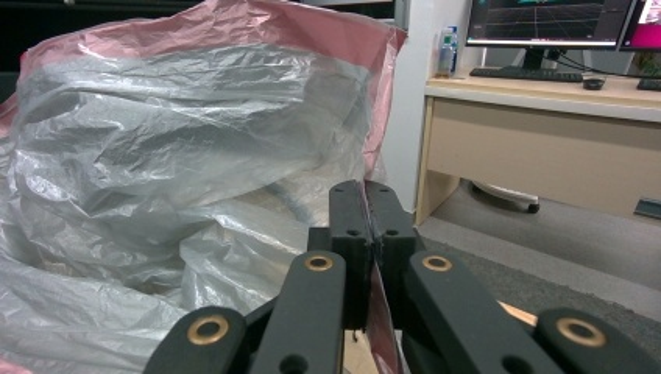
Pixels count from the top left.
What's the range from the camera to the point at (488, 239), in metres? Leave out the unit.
1.648
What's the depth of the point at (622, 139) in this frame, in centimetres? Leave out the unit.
111.4
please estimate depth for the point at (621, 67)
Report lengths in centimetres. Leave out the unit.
165.6
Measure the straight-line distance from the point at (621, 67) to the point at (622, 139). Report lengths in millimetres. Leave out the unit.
832
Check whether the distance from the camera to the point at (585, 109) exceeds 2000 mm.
No
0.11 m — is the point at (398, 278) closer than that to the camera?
Yes
